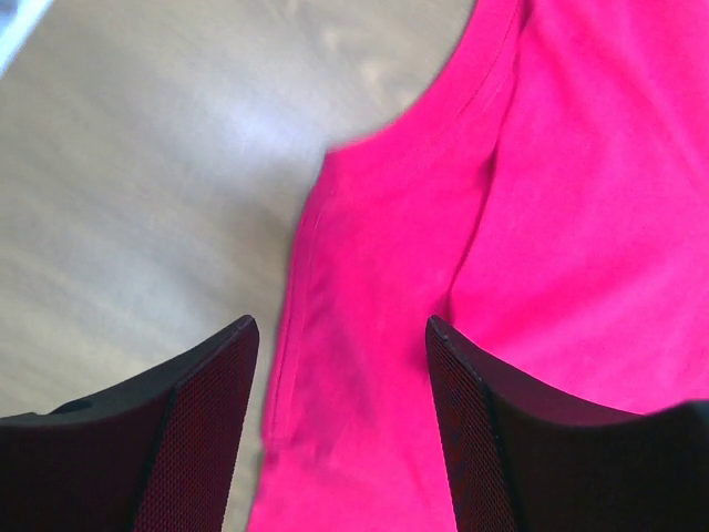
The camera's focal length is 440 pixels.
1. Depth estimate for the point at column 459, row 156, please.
About 0.213 meters from the camera.
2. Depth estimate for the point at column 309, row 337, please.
About 0.217 meters from the camera.
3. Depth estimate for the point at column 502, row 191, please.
About 0.219 meters from the camera.
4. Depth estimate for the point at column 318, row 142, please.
About 0.201 meters from the camera.
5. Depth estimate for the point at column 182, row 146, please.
About 0.191 meters from the camera.
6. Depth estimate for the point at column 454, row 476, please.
About 0.106 meters from the camera.
